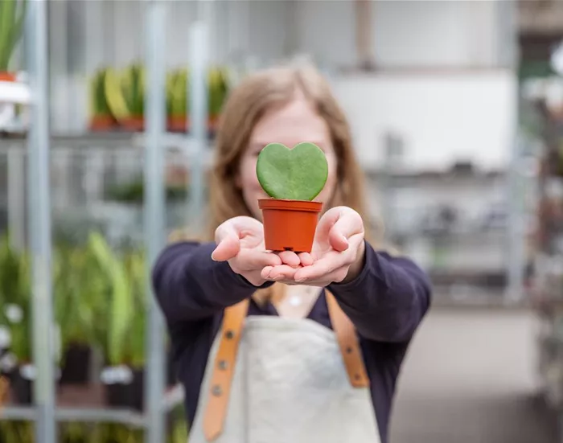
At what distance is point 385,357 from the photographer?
126 cm

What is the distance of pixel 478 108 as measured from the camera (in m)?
8.88

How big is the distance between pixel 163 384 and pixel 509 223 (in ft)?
21.7

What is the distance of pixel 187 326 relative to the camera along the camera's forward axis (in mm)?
1306

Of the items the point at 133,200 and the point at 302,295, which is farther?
the point at 133,200

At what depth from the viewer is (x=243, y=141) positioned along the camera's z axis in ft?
4.17

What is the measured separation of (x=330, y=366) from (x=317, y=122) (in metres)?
0.40

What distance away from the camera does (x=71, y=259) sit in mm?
2623

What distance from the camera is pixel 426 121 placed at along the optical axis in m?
8.96

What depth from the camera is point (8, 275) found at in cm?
243

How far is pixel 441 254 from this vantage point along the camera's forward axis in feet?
28.7

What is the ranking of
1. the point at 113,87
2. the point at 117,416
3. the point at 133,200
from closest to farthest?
1. the point at 117,416
2. the point at 113,87
3. the point at 133,200

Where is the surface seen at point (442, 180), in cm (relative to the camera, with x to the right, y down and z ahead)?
(188, -48, 874)

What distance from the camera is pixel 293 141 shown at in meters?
1.21

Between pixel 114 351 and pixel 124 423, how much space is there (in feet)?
0.91

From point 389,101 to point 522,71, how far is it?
2383 mm

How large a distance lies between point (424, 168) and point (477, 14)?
79.0 inches

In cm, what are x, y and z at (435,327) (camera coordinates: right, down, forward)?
(143, 99, 698)

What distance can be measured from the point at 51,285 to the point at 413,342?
4.65m

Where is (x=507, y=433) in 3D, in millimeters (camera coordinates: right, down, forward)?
(1180, 1106, 3906)

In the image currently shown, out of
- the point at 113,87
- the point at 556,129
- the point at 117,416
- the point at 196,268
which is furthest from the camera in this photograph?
the point at 556,129

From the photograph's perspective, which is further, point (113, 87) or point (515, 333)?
point (515, 333)

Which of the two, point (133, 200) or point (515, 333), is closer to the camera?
point (133, 200)
